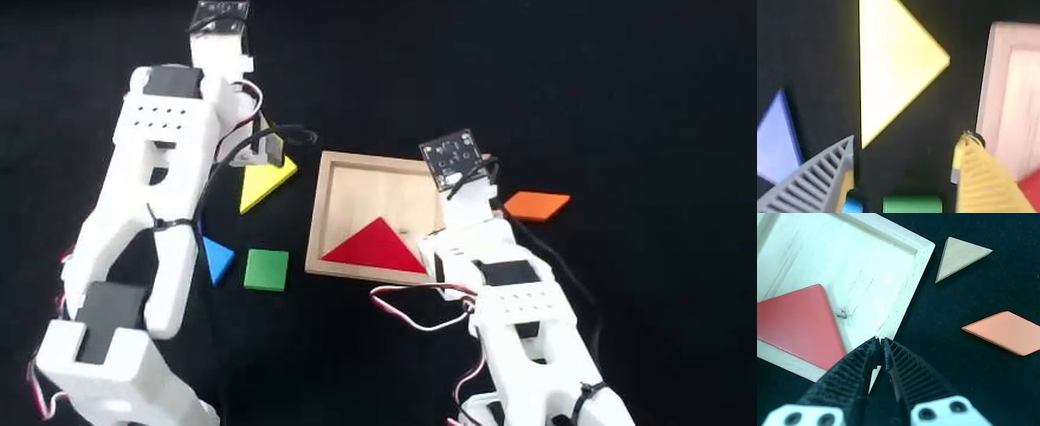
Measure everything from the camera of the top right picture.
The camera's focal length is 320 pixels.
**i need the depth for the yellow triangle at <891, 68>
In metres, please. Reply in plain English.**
In camera coordinates, the yellow triangle at <891, 68> has a depth of 0.180 metres.

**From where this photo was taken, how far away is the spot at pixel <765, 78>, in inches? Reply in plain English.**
Seen from the camera, the spot at pixel <765, 78> lies at a depth of 7.0 inches.

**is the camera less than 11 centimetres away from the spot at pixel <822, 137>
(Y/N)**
N

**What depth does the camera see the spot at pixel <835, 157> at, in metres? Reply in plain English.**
From where the picture was taken, the spot at pixel <835, 157> is about 0.109 metres away.

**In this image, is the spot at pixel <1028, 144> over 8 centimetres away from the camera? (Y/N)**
Y

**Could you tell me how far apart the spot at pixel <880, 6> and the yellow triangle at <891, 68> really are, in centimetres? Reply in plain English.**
The estimated distance from the yellow triangle at <891, 68> to the spot at pixel <880, 6> is 3.4 centimetres.

